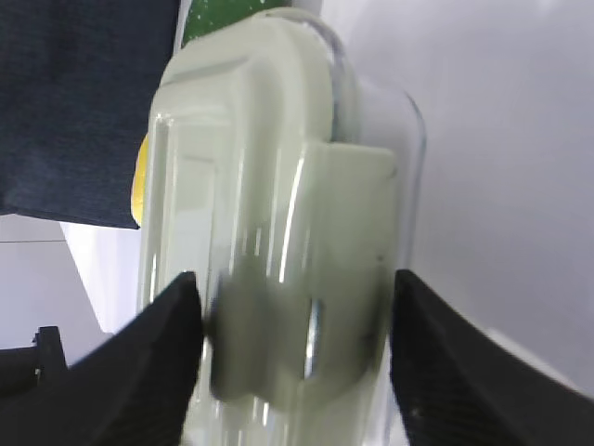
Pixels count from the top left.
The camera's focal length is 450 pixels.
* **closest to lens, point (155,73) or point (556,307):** Point (556,307)
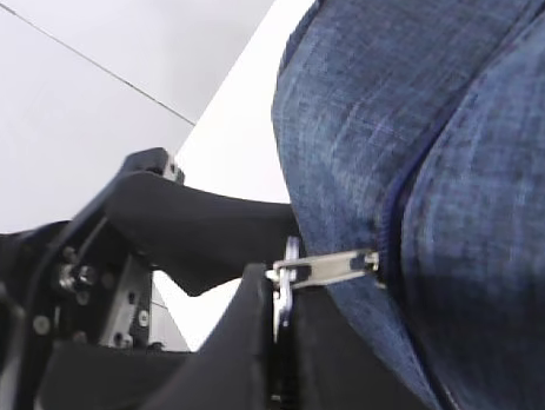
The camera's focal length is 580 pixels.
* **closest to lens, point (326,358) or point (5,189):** Point (326,358)
